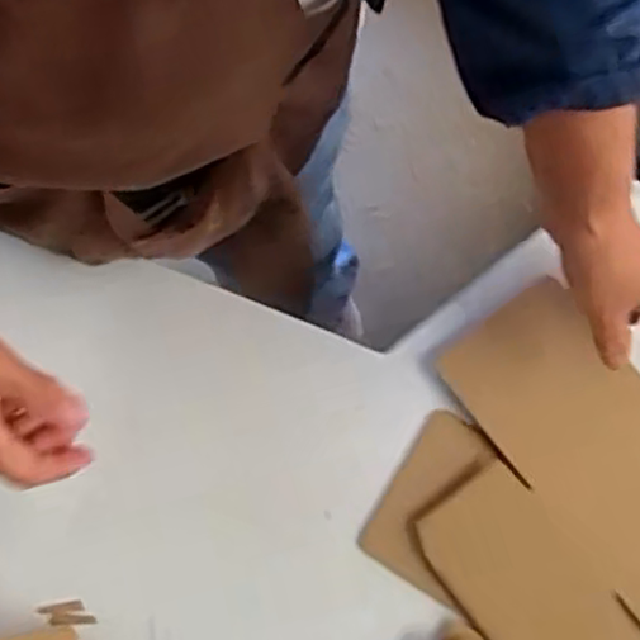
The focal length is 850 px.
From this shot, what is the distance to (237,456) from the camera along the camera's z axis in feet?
2.03

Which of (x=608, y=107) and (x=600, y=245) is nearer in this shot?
(x=608, y=107)

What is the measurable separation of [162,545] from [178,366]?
128mm

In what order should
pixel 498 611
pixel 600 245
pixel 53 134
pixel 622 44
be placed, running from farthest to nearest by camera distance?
pixel 498 611 > pixel 600 245 > pixel 622 44 > pixel 53 134

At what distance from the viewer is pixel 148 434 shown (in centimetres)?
62.1

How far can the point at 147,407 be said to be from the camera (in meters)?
0.62

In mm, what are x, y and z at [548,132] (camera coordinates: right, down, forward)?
(126, -105, 482)

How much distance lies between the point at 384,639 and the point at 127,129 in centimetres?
40.4

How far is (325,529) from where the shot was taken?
59.9 centimetres

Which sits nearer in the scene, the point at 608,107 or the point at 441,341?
the point at 608,107

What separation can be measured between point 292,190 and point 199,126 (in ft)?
0.69

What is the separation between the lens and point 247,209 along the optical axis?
0.54 metres

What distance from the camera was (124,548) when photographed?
0.60 m

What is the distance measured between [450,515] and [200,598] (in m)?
0.18

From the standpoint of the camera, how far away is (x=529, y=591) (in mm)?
579

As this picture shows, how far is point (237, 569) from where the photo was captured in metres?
0.59

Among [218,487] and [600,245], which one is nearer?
[600,245]

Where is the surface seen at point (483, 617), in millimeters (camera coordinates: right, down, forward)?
(103, 191, 576)

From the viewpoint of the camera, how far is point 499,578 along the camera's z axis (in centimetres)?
58.1

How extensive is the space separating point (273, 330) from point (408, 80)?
2.512 feet

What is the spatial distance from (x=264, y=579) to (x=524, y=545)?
17.5cm

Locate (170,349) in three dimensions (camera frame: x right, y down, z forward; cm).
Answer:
(-11.4, 2.2, 63.4)

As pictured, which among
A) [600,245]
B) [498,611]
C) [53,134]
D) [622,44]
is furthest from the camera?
[498,611]
